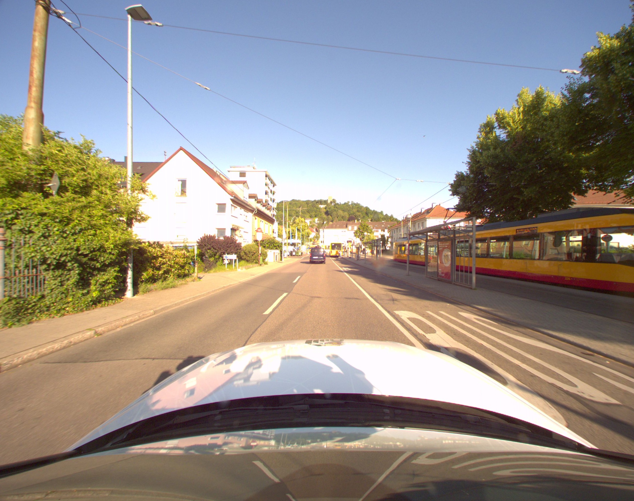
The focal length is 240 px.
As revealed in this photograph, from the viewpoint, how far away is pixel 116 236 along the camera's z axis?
20.5 feet

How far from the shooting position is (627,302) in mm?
6875

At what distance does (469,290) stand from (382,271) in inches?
336

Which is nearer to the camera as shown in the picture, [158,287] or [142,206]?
[142,206]

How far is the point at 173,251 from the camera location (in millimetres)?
9236

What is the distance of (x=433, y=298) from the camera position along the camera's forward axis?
7.77m

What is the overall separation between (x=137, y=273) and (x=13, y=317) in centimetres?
356

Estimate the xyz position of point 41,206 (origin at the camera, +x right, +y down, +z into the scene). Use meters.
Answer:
(-6.33, -0.95, 5.36)

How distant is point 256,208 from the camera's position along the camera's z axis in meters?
34.6

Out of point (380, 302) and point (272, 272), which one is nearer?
point (380, 302)

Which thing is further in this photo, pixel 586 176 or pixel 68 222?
pixel 586 176

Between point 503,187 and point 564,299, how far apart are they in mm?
14256

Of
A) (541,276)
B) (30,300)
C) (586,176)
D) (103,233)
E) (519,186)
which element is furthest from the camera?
(519,186)

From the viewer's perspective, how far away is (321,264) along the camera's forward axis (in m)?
27.4

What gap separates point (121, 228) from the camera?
6.55 metres

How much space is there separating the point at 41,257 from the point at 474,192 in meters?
26.2

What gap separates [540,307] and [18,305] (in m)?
11.6

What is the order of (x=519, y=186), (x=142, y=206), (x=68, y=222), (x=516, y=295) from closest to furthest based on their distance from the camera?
(x=68, y=222)
(x=142, y=206)
(x=516, y=295)
(x=519, y=186)

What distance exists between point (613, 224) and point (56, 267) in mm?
16905

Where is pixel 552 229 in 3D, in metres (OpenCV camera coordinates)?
(10.40, -0.87, 10.69)

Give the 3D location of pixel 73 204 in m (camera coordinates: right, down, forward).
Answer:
(-5.94, -1.05, 5.67)

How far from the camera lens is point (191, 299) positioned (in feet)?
25.7

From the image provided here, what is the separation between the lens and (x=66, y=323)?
4.80m
